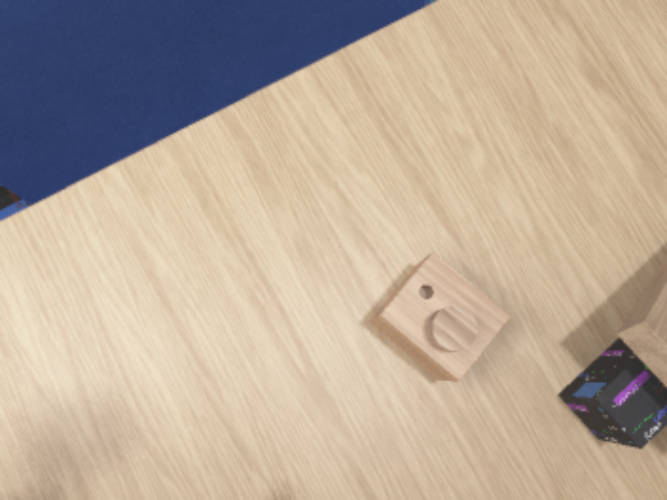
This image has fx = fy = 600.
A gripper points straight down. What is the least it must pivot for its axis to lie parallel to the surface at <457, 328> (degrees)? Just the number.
90
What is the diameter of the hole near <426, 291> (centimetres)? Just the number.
1.0
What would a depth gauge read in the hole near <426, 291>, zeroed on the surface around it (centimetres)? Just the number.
1.5
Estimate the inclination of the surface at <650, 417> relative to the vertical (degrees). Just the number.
90
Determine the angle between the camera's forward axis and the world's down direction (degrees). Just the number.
12
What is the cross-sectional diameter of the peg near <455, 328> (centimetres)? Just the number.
2.8
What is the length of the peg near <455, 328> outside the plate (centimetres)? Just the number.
1.9
